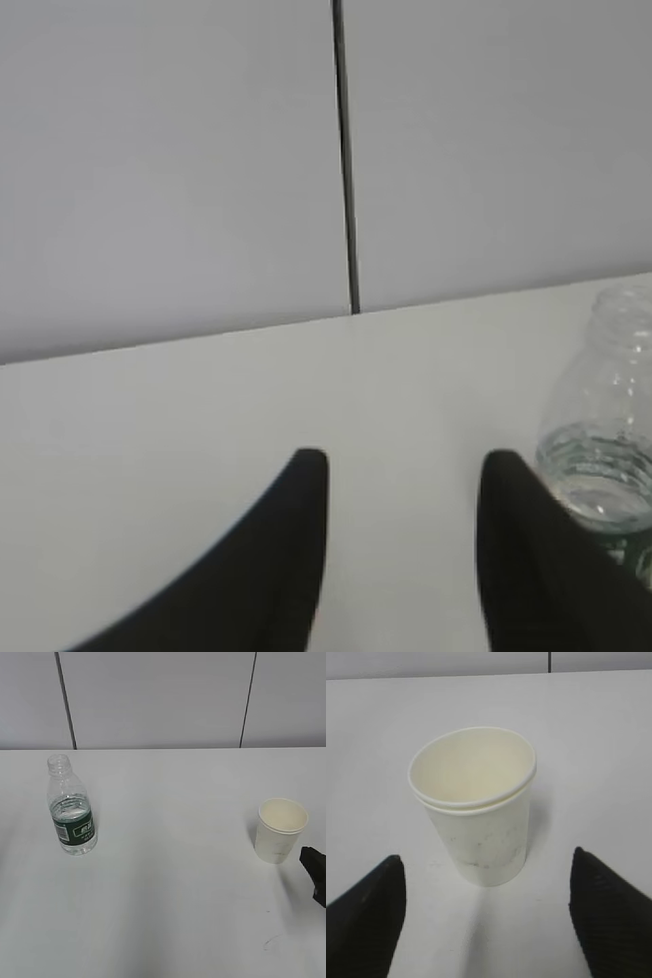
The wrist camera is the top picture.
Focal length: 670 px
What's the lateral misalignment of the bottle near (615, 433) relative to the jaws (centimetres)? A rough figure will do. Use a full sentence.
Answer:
Laterally, the bottle near (615, 433) lies away from the gripper tips by 9 centimetres to the right.
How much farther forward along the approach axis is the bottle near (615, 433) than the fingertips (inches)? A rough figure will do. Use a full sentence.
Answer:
For the fingertips to be even with the bottle near (615, 433), the arm must advance 5 inches.
